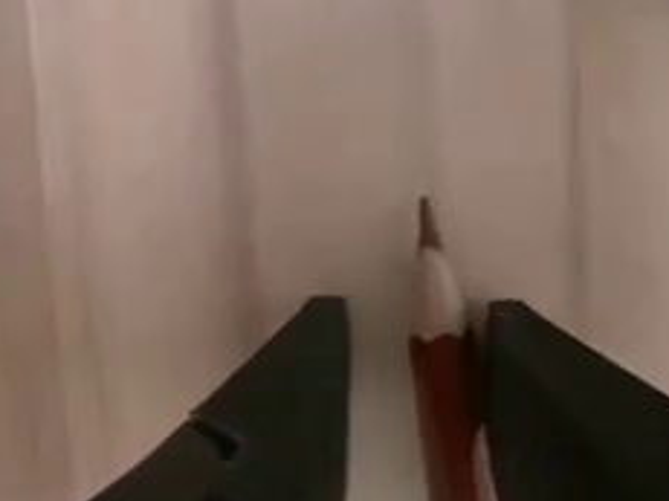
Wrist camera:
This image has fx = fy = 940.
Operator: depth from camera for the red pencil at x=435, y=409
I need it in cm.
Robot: 9.9 centimetres
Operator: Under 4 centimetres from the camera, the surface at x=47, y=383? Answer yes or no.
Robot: No
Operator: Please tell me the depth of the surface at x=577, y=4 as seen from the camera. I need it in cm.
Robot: 9.2 centimetres
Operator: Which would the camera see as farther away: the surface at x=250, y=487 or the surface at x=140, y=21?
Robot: The surface at x=140, y=21
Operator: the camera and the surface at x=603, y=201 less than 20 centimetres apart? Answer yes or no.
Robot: Yes
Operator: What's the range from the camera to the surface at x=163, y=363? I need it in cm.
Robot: 9.9 centimetres
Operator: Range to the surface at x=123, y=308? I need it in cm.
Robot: 9.7 centimetres
